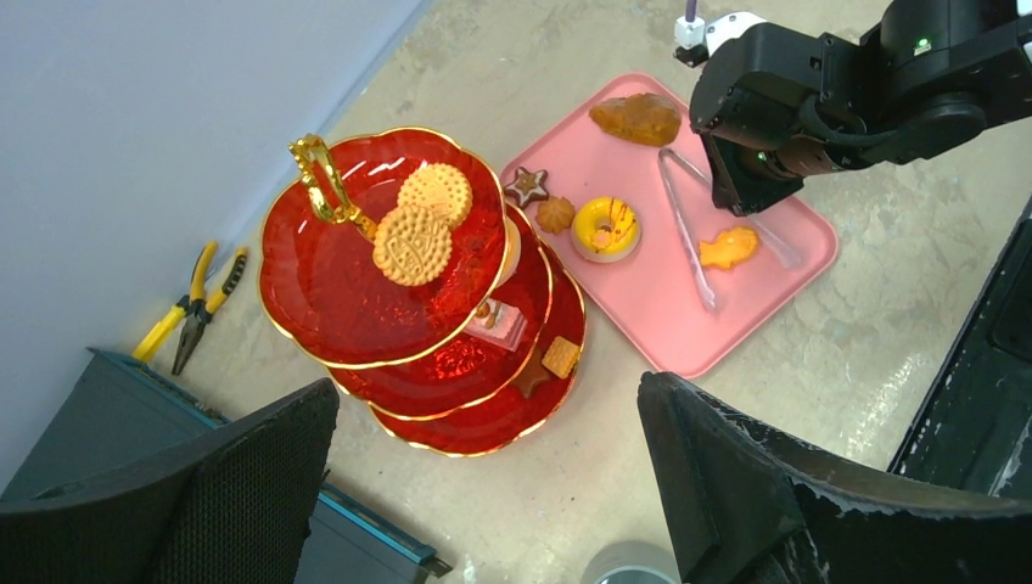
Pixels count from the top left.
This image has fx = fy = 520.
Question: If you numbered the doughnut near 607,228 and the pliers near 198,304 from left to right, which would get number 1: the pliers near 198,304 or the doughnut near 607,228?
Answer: the pliers

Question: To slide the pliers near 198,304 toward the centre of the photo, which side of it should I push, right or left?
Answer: left

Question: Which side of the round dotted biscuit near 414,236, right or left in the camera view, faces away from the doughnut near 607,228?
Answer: left

